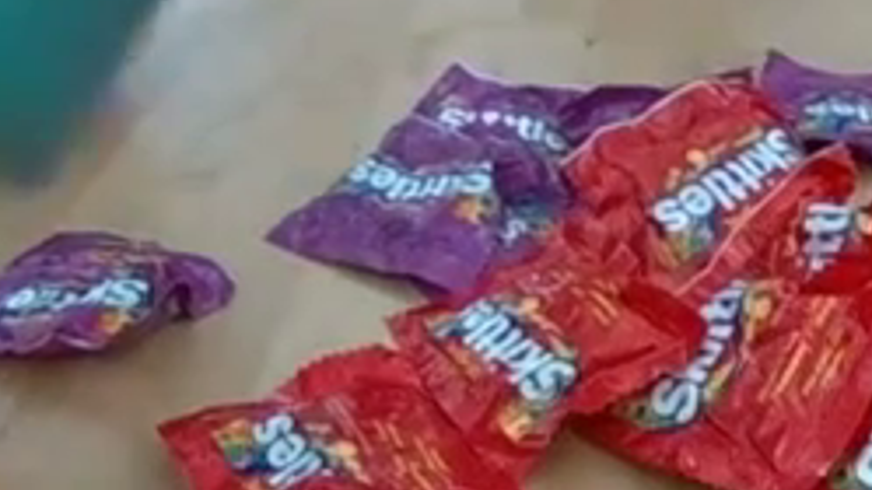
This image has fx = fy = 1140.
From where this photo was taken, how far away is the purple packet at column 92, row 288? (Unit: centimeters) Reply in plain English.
Seen from the camera, the purple packet at column 92, row 288 lies at a depth of 33.5cm.
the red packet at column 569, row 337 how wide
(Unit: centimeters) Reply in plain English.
A grasp on the red packet at column 569, row 337 requires a jaw opening of about 6.4cm.
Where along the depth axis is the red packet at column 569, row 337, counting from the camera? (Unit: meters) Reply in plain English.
The camera is separated from the red packet at column 569, row 337 by 0.303m.
